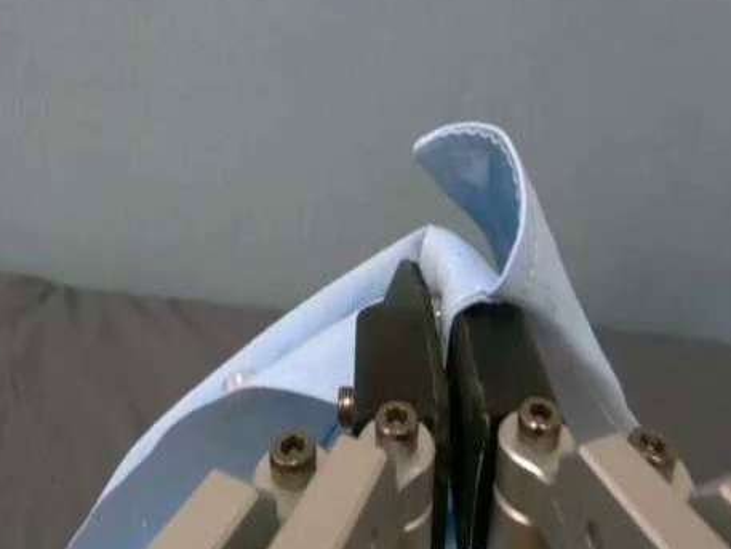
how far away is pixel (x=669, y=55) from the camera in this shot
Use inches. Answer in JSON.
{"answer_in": 21.5}
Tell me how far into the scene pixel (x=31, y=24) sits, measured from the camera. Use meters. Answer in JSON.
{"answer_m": 0.518}
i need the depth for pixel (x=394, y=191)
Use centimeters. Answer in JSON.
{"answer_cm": 60.0}
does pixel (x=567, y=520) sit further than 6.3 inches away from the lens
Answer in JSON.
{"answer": false}
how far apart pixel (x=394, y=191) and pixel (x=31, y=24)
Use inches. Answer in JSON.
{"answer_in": 15.2}
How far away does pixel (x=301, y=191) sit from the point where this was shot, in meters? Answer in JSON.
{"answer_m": 0.596}
